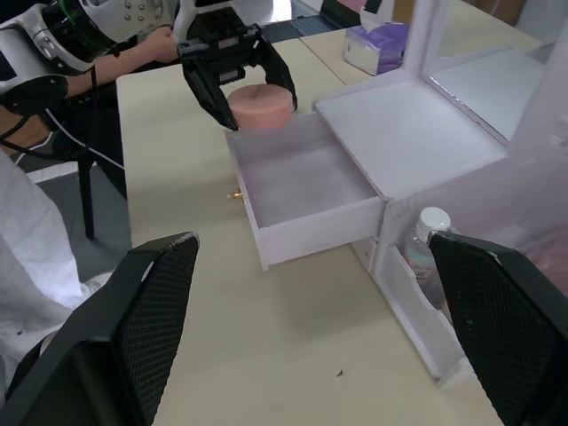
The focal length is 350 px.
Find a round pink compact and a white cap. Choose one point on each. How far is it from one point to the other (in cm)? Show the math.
Round pink compact: pixel (259, 106), depth ≈ 28.5 cm
White cap: pixel (435, 219), depth ≈ 26.3 cm
Difference in the image plane ≈ 16.2 cm
Depth difference = 28.5 − 26.3 = 2.2 cm
Straight-line distance = √(difference in the image plane² + depth difference²) = √(16.2² + 2.2²) = 16.3 cm
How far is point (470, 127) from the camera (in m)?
0.317
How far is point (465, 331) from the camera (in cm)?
8.6
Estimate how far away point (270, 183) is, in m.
0.357
